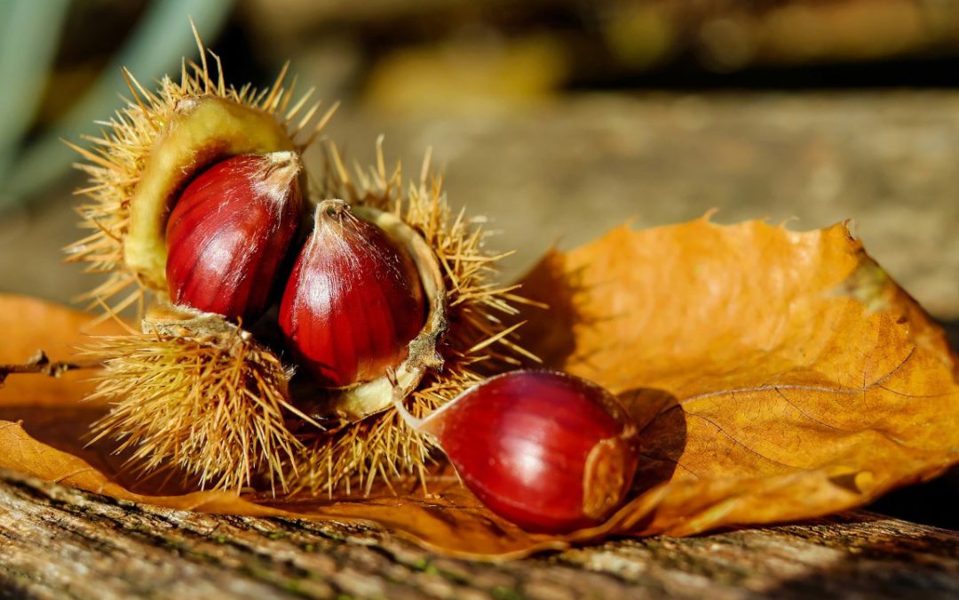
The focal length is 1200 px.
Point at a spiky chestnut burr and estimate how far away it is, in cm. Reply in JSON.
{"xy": [186, 350], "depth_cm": 19.3}
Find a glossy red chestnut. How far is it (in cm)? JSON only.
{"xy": [539, 447], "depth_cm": 17.7}
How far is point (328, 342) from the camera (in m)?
0.196
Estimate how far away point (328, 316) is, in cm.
19.4
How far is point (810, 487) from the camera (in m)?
0.160
